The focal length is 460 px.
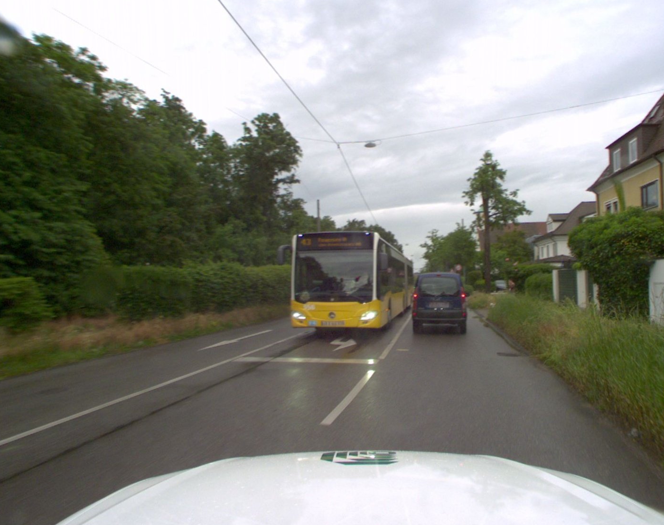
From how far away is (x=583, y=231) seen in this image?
15.1 metres

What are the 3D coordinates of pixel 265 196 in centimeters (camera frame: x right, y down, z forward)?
(-651, -635, 4620)

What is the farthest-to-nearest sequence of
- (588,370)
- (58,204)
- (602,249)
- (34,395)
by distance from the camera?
(58,204) > (602,249) > (34,395) > (588,370)

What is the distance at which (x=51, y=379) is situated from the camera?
772cm

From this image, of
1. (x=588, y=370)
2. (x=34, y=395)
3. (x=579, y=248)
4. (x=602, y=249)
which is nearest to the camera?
(x=588, y=370)

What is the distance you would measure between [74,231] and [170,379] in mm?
12186

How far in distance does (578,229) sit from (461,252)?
106 feet

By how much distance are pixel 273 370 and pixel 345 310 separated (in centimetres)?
503

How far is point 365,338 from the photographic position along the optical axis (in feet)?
39.4

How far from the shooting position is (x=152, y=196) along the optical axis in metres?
24.0

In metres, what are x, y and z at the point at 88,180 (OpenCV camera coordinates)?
(-11.46, -3.79, 22.52)

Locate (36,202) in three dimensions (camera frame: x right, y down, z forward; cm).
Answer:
(-1003, -197, 1623)

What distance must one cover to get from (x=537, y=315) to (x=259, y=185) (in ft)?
98.8

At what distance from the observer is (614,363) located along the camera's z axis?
4.87 meters

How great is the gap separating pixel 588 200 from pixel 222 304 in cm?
4814

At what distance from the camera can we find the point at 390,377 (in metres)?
6.98

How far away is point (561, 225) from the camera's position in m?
50.6

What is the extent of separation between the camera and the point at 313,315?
12608mm

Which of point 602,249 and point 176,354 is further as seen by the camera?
point 602,249

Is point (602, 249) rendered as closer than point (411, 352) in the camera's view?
No

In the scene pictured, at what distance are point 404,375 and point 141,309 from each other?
8.77 metres

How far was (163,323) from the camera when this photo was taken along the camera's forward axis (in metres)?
13.4
